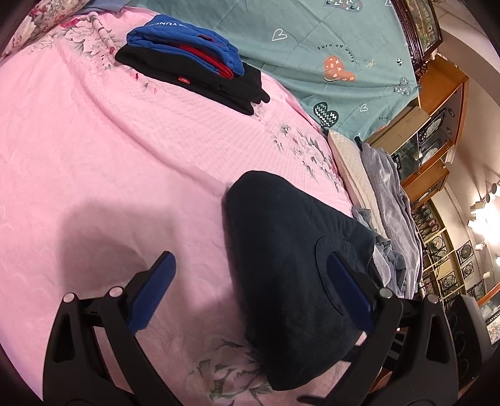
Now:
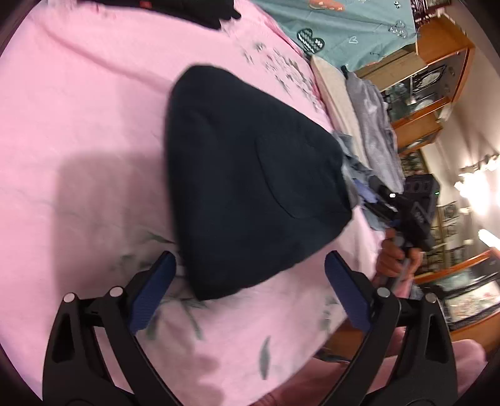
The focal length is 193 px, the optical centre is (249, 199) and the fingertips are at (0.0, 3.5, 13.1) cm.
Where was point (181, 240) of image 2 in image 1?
[253, 345]
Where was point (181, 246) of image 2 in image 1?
[252, 349]
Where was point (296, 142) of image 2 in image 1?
[338, 241]
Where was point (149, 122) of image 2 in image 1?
[208, 229]
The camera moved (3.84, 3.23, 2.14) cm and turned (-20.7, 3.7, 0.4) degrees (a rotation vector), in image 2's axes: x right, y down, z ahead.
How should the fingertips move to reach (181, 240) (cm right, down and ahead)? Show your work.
In image 1: (253, 345)
Lens distortion: too large to triangulate
Estimated depth ≈ 11.4 cm
Right of the camera ≈ -4.3 cm
Down from the camera ≈ 2.6 cm
From the fingertips = (right, down, depth) - fingertips = (-4.3, 2.6, 11.4) - (0.0, 3.5, 13.1) = (-4.3, -0.9, -1.7) cm
Would closing now pinch that exact spot? maybe
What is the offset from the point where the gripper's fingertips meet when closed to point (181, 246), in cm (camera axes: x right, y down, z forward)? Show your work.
In image 1: (252, 349)
Lens distortion: too large to triangulate
Estimated depth ≈ 11.3 cm
Right of the camera ≈ -4.2 cm
Down from the camera ≈ 3.0 cm
From the fingertips = (right, down, depth) - fingertips = (-4.2, 3.0, 11.3) - (0.0, 3.5, 13.1) = (-4.2, -0.5, -1.8) cm
Would closing now pinch that exact spot? maybe
